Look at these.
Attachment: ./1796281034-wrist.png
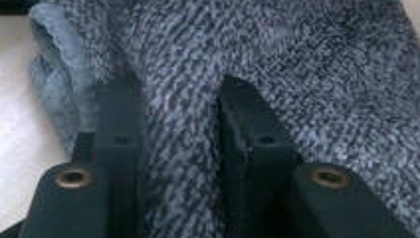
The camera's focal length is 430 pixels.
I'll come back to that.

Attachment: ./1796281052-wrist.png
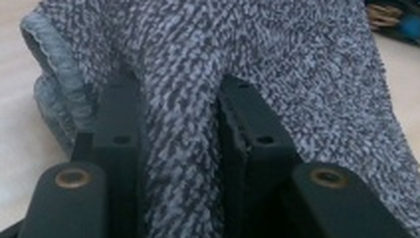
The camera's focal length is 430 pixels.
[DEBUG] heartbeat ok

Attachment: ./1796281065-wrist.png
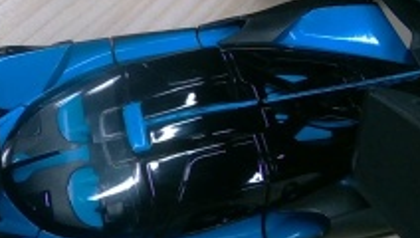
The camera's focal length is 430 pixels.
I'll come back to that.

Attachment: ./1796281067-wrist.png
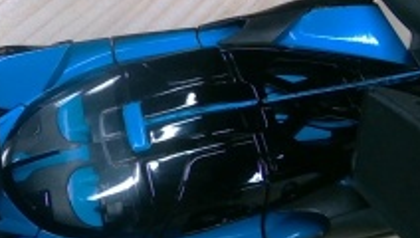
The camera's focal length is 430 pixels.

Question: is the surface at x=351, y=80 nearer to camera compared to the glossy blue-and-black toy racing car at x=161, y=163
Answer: nope

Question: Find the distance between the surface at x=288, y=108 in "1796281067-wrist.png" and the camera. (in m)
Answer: 0.105 m

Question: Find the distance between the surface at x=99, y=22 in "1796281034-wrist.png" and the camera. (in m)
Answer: 0.085 m

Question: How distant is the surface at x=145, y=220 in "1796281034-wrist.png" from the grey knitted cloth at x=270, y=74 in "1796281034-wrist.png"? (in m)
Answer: 0.041 m

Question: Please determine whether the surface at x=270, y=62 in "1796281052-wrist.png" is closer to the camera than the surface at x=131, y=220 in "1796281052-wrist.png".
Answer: nope

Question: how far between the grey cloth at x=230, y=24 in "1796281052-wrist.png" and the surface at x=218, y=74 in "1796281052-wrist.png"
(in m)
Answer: 0.011 m

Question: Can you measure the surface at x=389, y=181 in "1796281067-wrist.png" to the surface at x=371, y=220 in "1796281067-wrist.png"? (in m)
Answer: 0.020 m

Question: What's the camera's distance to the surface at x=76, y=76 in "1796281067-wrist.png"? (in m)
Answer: 0.107 m

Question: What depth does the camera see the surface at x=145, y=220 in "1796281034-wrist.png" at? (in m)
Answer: 0.073 m

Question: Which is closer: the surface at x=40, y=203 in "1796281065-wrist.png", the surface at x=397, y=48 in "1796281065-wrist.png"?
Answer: the surface at x=40, y=203 in "1796281065-wrist.png"

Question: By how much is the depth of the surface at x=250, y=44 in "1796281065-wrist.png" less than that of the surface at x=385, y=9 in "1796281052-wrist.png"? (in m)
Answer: 0.072 m

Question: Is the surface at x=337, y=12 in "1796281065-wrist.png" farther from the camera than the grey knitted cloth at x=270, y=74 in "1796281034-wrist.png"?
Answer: yep

